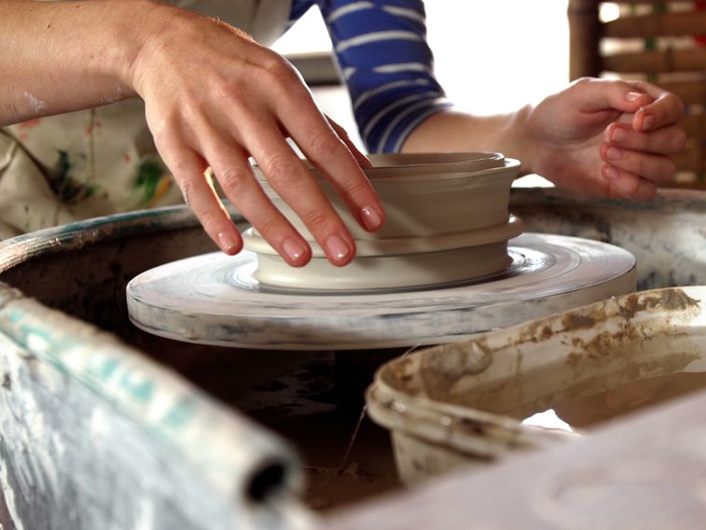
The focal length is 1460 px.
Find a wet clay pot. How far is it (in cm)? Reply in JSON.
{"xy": [412, 229], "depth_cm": 85.3}
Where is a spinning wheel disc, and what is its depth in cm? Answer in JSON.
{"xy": [372, 314], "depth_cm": 77.8}
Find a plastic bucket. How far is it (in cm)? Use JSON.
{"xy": [595, 360], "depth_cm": 75.3}
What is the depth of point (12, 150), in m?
1.141
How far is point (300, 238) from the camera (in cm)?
77.1
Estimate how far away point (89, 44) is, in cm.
84.1
